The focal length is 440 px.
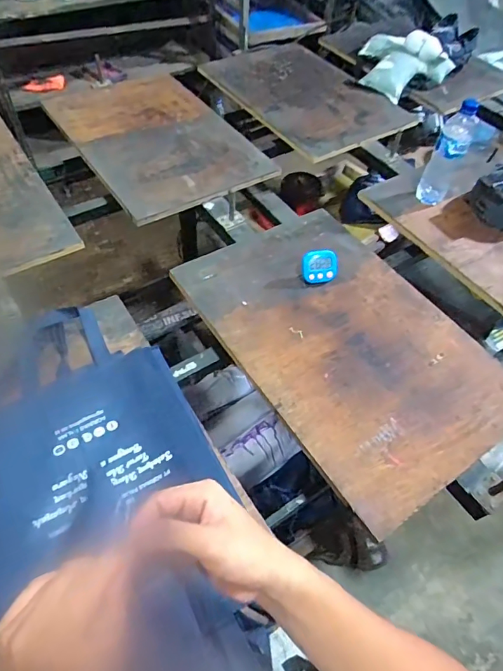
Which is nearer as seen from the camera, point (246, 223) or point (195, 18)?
point (246, 223)

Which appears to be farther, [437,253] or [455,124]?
[437,253]

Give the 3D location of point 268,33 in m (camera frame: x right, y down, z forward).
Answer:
(0.089, -1.535, 2.251)

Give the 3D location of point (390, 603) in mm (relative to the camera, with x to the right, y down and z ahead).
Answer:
(431, 833, 1375)

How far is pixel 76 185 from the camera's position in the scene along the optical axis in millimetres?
1331

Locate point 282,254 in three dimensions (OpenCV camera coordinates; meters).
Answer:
(0.066, -0.170, 0.930)

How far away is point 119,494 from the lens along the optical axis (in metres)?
0.61

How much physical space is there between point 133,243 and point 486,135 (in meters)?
1.54

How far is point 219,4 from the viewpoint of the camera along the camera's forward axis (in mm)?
2272

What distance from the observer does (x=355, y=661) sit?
1.150 feet

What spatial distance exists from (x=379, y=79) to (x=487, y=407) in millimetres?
1149

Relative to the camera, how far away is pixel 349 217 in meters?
1.96

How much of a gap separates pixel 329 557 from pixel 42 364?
3.566 ft

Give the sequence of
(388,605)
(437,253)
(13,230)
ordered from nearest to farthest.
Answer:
(13,230) < (437,253) < (388,605)

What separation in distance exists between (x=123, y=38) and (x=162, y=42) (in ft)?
0.67

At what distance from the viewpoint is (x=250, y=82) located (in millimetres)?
1391

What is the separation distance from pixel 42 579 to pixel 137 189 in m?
0.88

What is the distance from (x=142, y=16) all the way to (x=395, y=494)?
8.336ft

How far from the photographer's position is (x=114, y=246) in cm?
219.5

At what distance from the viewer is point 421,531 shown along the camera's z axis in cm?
159.8

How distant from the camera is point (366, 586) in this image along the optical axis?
4.532ft

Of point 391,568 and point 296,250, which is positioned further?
point 391,568

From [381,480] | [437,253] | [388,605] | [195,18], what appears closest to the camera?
[381,480]
